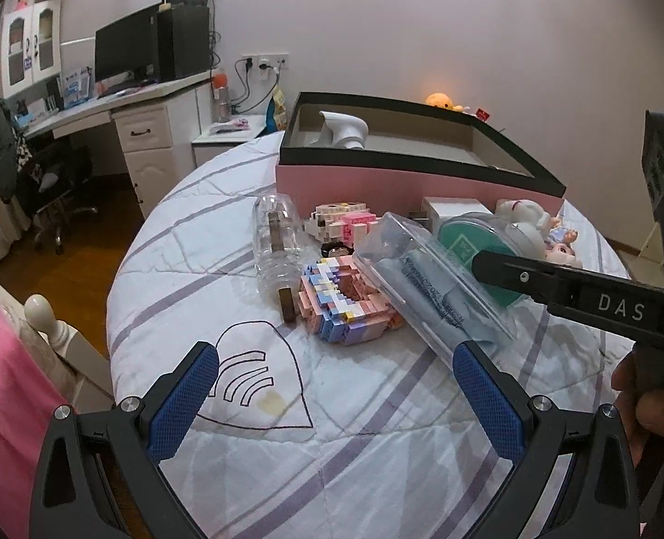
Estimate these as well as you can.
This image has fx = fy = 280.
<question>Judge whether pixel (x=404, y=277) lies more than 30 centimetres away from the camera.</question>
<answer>no</answer>
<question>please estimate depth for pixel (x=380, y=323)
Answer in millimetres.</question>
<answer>137 millimetres, roughly.</answer>
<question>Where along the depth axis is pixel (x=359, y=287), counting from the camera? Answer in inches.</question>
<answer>5.8 inches, roughly.</answer>
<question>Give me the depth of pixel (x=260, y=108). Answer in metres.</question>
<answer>It's 1.275 metres away.</answer>
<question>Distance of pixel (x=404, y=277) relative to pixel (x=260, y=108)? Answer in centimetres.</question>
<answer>~148.0 centimetres</answer>
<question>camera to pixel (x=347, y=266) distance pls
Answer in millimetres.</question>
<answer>Approximately 155 millimetres.</answer>
